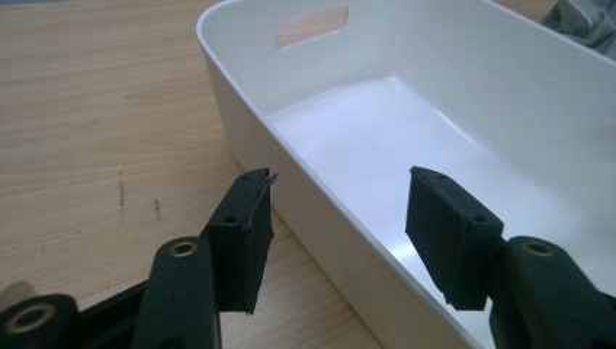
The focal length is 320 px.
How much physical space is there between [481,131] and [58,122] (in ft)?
1.083

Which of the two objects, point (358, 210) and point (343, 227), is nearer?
point (343, 227)

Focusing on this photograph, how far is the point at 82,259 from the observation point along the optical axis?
181 millimetres

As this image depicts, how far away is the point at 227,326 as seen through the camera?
16.9 cm

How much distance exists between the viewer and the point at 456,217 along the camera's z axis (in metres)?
0.074

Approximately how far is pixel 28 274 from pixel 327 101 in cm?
23.2

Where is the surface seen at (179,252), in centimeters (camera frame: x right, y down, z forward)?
(-2.7, 1.6, 6.6)

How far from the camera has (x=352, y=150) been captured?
243mm

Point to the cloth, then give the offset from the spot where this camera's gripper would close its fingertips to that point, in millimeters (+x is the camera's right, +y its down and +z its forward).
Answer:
(589,18), offset (252, -153, 179)

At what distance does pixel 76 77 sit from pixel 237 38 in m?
0.167

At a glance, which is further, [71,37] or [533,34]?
[71,37]

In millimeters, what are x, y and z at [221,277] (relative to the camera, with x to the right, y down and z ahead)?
(-20, 24, 73)

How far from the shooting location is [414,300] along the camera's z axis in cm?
8.5

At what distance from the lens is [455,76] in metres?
0.257

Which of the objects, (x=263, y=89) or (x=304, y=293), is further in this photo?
(x=263, y=89)

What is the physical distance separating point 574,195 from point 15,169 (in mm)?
381

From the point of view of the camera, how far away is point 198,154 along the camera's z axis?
0.235 metres

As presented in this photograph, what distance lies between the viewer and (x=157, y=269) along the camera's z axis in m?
0.061
